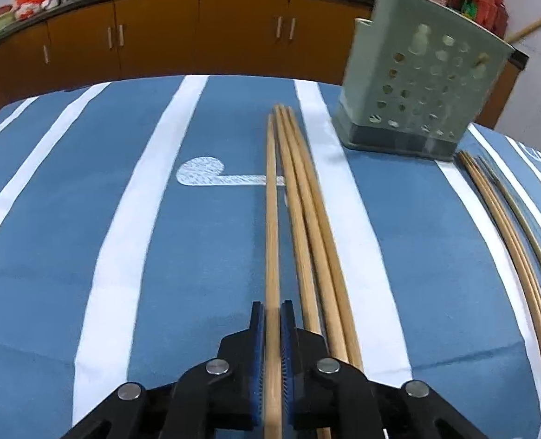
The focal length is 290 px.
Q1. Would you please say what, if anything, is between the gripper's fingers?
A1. A long, thin wooden stick is between the gripper's fingers.

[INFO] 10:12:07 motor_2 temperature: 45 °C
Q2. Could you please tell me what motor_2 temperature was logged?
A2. The logged motor_2 temperature was 45 °C.

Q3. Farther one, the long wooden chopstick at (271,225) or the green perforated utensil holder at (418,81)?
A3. green perforated utensil holder

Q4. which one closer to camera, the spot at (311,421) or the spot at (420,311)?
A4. spot at (311,421)

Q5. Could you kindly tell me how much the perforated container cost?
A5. I can't tell its price from a photo

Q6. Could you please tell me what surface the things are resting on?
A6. A blue and white striped cloth

